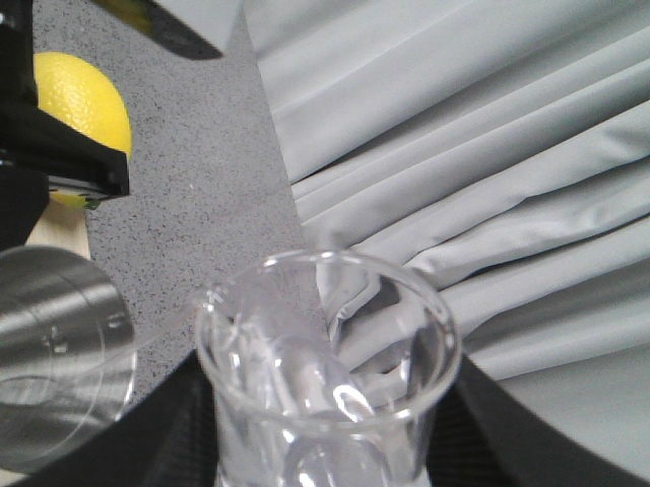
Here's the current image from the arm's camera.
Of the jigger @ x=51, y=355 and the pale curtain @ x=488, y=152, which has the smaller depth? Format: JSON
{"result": "jigger"}
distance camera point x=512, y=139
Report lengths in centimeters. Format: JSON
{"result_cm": 51.3}
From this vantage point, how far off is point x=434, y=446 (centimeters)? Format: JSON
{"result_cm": 10.2}
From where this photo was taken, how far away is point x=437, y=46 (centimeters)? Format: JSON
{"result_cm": 57.4}
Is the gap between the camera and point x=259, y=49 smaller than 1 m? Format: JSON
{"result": true}
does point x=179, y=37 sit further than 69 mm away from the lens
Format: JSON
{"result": true}
